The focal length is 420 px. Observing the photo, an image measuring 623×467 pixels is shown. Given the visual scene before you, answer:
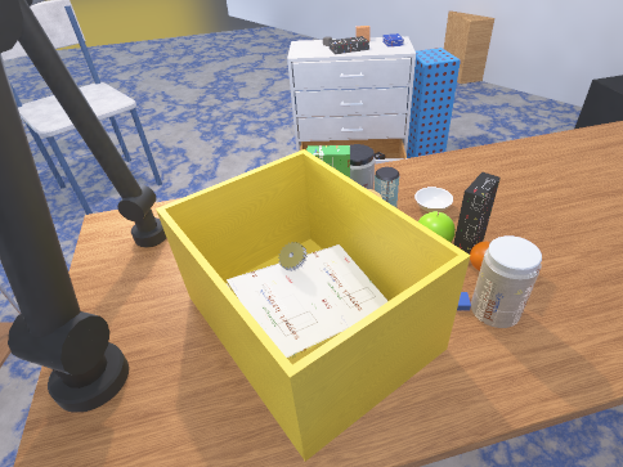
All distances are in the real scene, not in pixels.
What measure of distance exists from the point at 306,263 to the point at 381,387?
0.830 ft

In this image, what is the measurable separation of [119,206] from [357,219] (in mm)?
514

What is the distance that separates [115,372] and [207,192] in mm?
330

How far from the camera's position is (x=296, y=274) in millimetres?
734

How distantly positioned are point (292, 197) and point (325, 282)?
212 millimetres

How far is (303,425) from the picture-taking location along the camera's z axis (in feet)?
1.725

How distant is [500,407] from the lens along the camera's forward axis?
24.68 inches

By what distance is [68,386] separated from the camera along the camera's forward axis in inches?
26.38

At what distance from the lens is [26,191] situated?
520 millimetres

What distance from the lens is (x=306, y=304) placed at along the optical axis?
0.692m

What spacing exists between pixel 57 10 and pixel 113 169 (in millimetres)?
1671

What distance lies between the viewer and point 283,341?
24.74 inches

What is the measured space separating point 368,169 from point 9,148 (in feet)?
2.170

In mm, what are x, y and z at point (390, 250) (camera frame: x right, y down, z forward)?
(135, 29, 711)

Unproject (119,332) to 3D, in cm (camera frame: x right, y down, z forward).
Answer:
(-35.6, 18.5, 79.3)

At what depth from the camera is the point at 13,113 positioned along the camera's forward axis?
49.5 cm

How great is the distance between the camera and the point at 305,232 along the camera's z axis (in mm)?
939

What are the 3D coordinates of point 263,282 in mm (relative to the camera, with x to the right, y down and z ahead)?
(-79, 82, 702)
